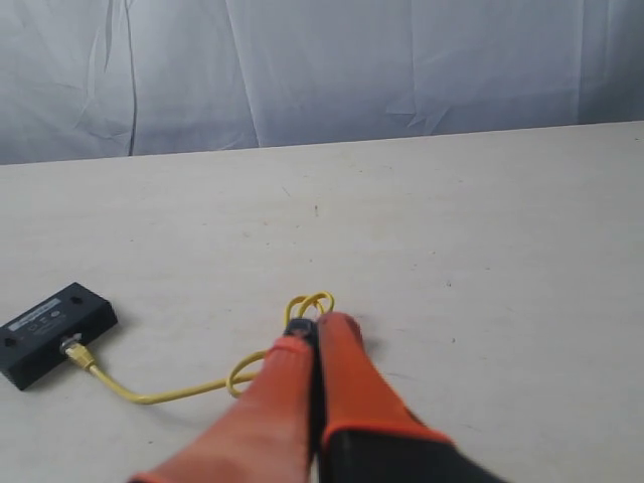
Input: distance camera the spot at column 523, row 136
Answer in cm. Format: JSON
Output: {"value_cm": 62.7}
Input: What's the distance to the spot at column 622, row 205 from the camera position? Answer in cm. Format: JSON
Output: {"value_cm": 47.6}
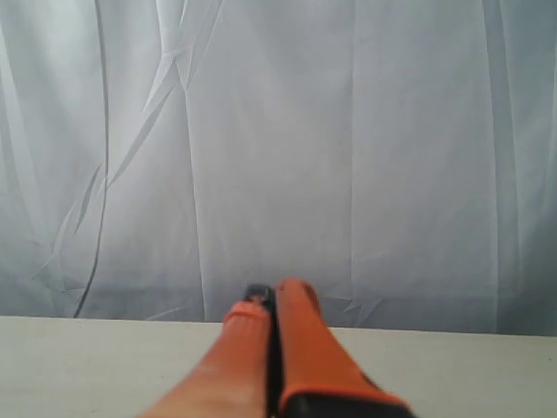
Input: distance camera the spot at column 500, row 338
Answer in cm. Format: JSON
Output: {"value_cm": 68.5}
Input: What's the distance to the spot at column 194, row 192 from the camera position? Answer in cm. Format: JSON
Output: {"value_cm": 74.8}
